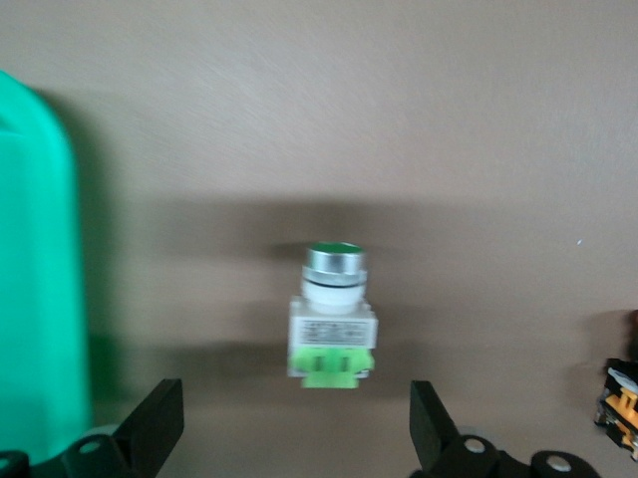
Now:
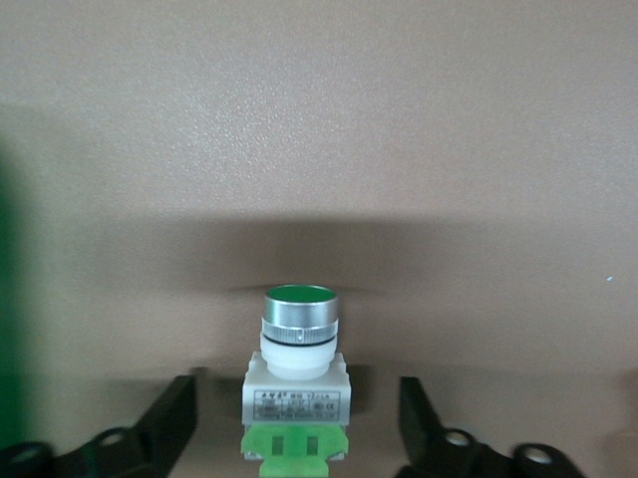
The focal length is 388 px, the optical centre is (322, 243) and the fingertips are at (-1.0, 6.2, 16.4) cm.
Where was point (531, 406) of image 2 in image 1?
[512, 345]
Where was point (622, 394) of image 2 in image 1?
[584, 334]
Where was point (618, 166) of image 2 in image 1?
[591, 150]
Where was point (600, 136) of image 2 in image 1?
[577, 125]
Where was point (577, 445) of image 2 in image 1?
[546, 375]
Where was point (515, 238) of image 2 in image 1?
[506, 208]
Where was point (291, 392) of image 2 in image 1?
[329, 322]
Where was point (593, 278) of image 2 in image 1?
[567, 241]
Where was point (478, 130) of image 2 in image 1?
[479, 119]
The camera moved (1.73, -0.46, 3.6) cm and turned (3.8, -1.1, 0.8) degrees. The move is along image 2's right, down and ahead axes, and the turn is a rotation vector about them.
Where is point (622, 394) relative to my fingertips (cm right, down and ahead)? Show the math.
Same point in image 1: (584, 334)
Lens distortion: small
With the camera's turn undone = (584, 334) rotated by (-3.8, 1.1, -0.8) degrees = (601, 359)
Disparity in y = 359 - 394 = -35 px
Pixels from centre = 359 - 243 = 116 px
Depth = (focal length * move down - pixels from centre * move ahead) / disparity = (388 * (-0.46) - 116 * 3.6) / (-35) = (-178.48 - 417.6) / (-35) = -596.08 / (-35) = 17.0 cm
Right of the camera: about 13.3 cm
Down from the camera: about 6.7 cm
Offset = (right, down, depth) - fingertips = (13.3, 6.7, 17.0) - (-1.0, 6.2, 16.4) = (14.3, 0.5, 0.6) cm
Would the fingertips close on that exact spot? no
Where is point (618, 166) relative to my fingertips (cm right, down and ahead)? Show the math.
Same point in image 1: (591, 150)
Lens distortion: small
With the camera's turn undone = (591, 150) rotated by (-3.8, 1.1, -0.8) degrees = (597, 172)
Disparity in x = 597 - 618 = -21 px
Pixels from centre = 597 - 322 = 275 px
Depth = (focal length * move right - pixels from centre * move ahead) / disparity = (388 * 1.73 - 275 * 3.6) / (-21) = (671.24 - 990) / (-21) = -318.76 / (-21) = 15.2 cm
Right of the camera: about 11.8 cm
Down from the camera: about -3.0 cm
Offset = (right, down, depth) - fingertips = (11.8, -3.0, 15.2) - (-1.0, 6.2, 16.4) = (12.8, -9.2, -1.2) cm
Would the fingertips close on that exact spot? no
